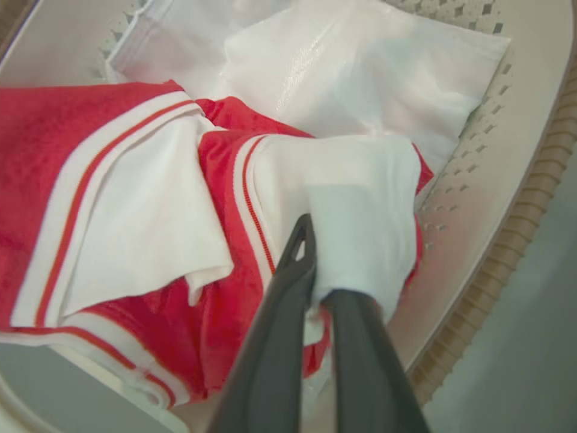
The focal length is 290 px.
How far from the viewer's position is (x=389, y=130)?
0.696ft

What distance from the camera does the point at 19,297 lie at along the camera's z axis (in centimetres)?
14.4

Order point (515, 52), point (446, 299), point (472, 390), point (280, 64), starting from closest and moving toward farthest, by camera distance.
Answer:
point (446, 299) < point (515, 52) < point (472, 390) < point (280, 64)

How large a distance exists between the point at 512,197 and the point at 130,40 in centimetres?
24.8

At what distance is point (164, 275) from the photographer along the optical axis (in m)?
0.158

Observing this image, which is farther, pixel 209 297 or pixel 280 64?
pixel 280 64

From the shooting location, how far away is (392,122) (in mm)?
212

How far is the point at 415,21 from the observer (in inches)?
7.99

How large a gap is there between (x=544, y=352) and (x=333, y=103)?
242 millimetres

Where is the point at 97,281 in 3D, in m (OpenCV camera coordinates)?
(-0.099, 0.034, 0.155)

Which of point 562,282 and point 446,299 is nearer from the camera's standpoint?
point 446,299

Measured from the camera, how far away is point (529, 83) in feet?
0.442

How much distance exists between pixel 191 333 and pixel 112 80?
17.5 cm

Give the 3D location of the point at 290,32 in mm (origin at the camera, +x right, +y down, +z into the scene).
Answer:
(2, -150, 242)

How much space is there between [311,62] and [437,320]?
20.7 cm

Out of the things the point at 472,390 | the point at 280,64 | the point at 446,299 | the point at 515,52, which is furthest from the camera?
the point at 280,64

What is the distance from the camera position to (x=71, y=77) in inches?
7.27

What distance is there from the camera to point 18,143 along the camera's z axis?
151mm

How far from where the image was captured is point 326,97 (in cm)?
22.2

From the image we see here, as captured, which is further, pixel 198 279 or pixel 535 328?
pixel 535 328

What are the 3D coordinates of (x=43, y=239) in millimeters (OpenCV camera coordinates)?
(-124, 12, 153)

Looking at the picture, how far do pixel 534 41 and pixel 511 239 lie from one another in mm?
111

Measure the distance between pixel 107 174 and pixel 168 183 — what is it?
0.033m
